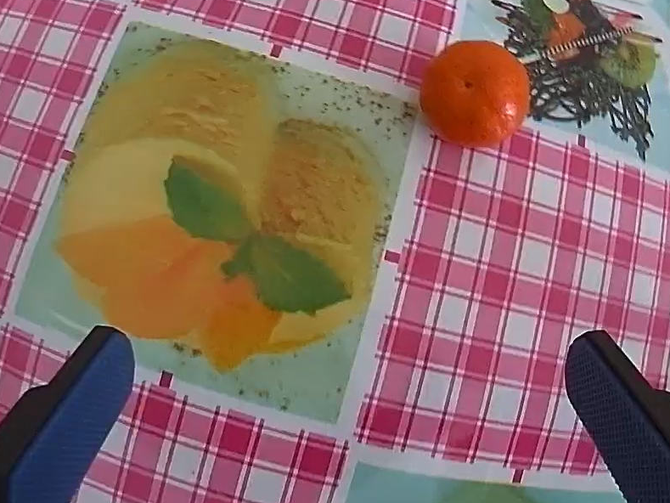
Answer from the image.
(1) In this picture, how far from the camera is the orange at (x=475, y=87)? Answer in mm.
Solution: 161 mm
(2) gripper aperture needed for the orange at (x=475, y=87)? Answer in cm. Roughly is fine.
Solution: 4 cm
